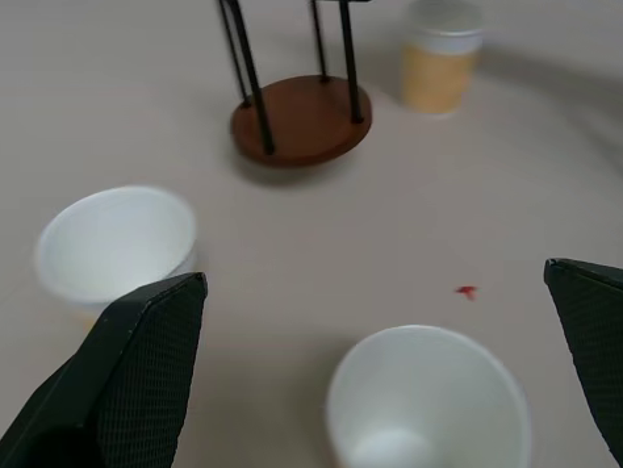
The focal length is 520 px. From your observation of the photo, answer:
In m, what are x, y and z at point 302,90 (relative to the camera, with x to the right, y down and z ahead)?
(-0.006, -0.109, 0.390)

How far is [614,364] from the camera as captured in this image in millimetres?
80

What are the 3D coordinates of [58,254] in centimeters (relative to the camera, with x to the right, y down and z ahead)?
(-12.2, 1.0, 25.0)

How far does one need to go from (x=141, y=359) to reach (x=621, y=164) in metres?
0.428

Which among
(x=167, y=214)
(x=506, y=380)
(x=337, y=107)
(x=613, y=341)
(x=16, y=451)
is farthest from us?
(x=337, y=107)

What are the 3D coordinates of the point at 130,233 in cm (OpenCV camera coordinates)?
(-9.8, 0.0, 28.2)

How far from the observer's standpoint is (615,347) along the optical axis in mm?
80

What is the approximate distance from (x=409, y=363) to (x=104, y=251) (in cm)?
16.5

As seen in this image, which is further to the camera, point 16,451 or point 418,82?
point 418,82

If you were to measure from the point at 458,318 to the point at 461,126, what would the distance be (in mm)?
192

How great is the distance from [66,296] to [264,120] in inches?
6.74

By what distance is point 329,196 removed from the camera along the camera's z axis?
1.233 feet

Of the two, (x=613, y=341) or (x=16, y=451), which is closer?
(x=16, y=451)

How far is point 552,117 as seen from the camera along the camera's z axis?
0.440 m

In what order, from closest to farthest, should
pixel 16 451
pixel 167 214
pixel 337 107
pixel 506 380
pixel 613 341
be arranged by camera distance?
pixel 16 451
pixel 613 341
pixel 506 380
pixel 167 214
pixel 337 107

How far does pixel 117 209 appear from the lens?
0.277 m

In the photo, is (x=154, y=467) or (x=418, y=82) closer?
(x=154, y=467)

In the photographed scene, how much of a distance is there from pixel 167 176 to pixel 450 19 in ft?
0.807

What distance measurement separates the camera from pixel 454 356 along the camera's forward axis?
220 mm

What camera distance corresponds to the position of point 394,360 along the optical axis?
22.6cm

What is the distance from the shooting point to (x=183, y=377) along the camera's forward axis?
9.0 centimetres

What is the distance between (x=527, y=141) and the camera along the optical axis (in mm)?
420

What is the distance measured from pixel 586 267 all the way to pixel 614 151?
14.99 inches
